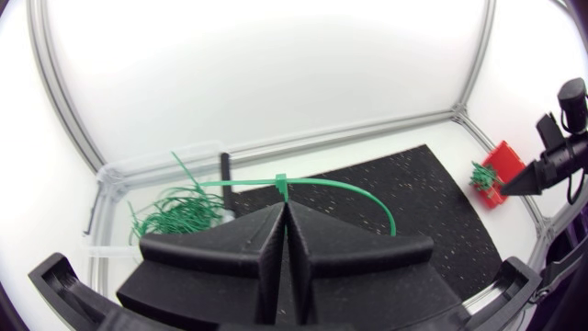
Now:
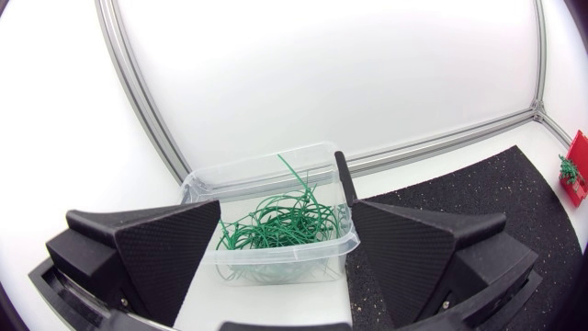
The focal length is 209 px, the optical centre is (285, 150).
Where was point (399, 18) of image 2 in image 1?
[309, 17]
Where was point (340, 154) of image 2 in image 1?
[225, 155]
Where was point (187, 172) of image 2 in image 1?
[101, 163]
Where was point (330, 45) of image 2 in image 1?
[230, 42]
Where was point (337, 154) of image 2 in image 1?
[223, 155]
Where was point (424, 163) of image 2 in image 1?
[322, 154]
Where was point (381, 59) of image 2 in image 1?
[283, 56]
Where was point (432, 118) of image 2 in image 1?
[334, 112]
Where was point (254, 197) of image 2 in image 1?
[160, 184]
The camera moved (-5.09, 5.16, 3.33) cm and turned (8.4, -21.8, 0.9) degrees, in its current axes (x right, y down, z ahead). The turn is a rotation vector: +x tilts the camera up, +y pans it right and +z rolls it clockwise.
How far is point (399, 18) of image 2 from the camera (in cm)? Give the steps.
Same point in image 1: (309, 17)
Lens distortion: too large to triangulate
Estimated depth ≈ 31.9 cm
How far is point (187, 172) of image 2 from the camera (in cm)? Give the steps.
Same point in image 1: (101, 163)
Lens distortion: too large to triangulate
Estimated depth ≈ 51.3 cm
